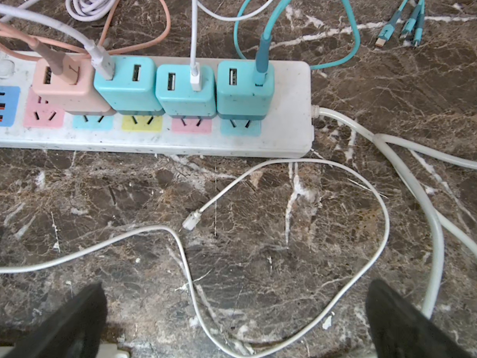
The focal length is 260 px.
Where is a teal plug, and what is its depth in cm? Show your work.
Position in the image: (243, 98)
Edge pixels: (244, 119), (245, 60)
Size in the image = sqrt((245 - 244)**2 + (119 - 60)**2) = 59 px
Physical size ~ 4.4 cm
Distance from the camera = focal length * physical size / size in the image = 260 * 4.4 / 59 = 19.4 cm
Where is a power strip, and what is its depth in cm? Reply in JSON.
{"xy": [2, 103], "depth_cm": 22.6}
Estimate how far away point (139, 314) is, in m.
0.224
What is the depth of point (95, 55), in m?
0.159
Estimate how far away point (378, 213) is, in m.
0.240
